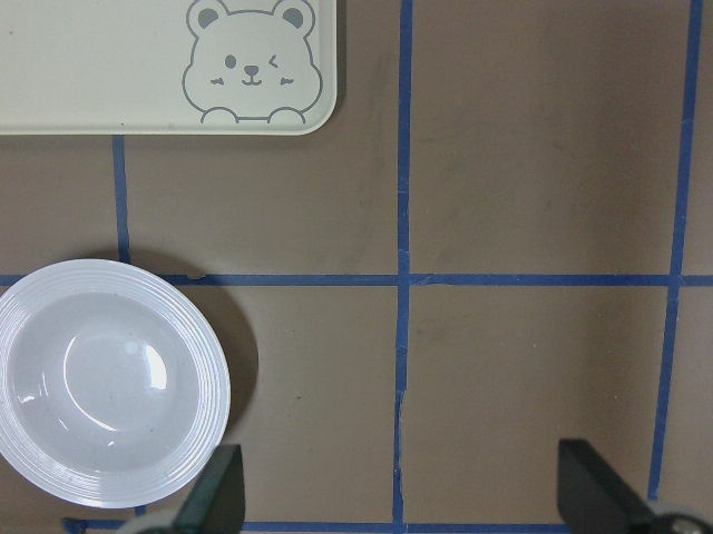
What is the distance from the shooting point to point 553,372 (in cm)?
46.6

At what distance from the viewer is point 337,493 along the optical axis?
0.484 m

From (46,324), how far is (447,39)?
41.7 cm

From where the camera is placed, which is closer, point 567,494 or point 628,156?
point 567,494

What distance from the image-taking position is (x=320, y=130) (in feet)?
1.427

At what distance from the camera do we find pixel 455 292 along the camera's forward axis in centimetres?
45.6

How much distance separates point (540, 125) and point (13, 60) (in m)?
0.443

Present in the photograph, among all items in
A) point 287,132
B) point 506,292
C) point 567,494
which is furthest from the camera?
point 506,292

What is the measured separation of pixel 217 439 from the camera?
447 mm

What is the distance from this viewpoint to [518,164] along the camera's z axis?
439 mm

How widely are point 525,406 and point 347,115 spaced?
0.306 m

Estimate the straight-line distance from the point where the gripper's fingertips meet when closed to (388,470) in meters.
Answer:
0.348

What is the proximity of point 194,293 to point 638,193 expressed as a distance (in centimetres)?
39.7

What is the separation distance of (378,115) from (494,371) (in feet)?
0.816

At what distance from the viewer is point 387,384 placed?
1.537 feet

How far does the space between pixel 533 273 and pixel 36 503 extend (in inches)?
20.28

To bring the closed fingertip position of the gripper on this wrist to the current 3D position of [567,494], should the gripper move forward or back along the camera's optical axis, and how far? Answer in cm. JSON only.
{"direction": "back", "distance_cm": 1.9}

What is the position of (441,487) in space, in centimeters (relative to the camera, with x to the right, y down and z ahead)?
(7.4, 21.1, 48.4)

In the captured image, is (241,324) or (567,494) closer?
(567,494)

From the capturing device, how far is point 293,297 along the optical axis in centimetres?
45.7

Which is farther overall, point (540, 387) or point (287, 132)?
point (540, 387)

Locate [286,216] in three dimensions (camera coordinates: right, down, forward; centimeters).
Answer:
(-6.6, -4.1, 44.6)

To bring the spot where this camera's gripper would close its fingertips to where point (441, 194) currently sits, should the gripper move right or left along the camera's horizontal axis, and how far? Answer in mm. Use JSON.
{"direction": "right", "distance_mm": 57}

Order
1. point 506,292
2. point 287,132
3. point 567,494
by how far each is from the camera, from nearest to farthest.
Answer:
point 567,494 → point 287,132 → point 506,292

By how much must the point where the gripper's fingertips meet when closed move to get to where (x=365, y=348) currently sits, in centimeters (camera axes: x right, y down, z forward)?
(-0.8, 1.7, 30.4)

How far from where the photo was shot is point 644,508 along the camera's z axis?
113 mm

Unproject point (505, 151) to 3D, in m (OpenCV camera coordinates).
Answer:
(0.121, -0.095, 0.438)
